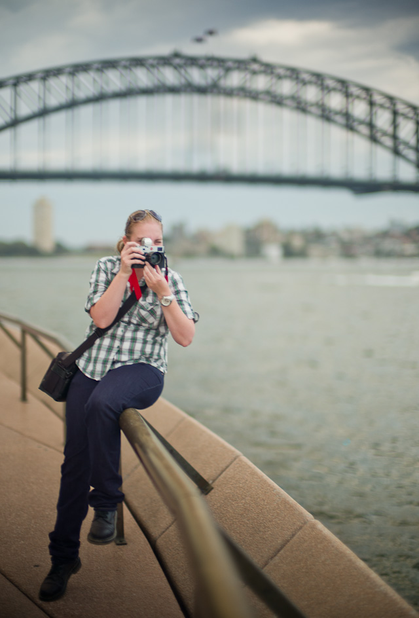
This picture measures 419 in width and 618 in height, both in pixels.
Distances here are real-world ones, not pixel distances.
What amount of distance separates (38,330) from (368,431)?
14044 mm

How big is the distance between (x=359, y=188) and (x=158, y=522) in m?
45.6

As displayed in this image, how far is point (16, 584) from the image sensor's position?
231 centimetres

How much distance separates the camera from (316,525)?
8.98ft

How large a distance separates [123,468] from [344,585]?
1.91m

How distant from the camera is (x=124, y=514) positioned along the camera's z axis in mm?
3252

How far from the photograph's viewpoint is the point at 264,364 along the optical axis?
30844 mm

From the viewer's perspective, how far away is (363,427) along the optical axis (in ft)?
56.2

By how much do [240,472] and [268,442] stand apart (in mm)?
11688

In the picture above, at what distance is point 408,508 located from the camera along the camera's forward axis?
10523mm

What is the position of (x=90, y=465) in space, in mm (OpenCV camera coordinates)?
(-474, 622, 2301)

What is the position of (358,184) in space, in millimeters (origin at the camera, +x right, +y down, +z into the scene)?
(11836, -9859, 46125)

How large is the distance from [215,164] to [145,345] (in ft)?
158

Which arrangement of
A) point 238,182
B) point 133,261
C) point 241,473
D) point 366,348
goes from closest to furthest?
1. point 133,261
2. point 241,473
3. point 366,348
4. point 238,182

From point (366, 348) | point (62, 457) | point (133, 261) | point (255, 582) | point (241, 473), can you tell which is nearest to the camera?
point (255, 582)

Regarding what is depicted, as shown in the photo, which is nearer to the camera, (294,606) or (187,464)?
(294,606)

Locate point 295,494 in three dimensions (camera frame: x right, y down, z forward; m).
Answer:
(1.55, 3.35, 10.47)

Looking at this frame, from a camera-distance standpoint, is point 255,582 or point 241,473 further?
point 241,473

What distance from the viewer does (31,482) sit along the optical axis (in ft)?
10.8

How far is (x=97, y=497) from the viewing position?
2.30 meters

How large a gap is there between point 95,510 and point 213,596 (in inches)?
56.5

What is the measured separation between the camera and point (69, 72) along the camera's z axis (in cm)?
5334

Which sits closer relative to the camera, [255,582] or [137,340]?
[255,582]
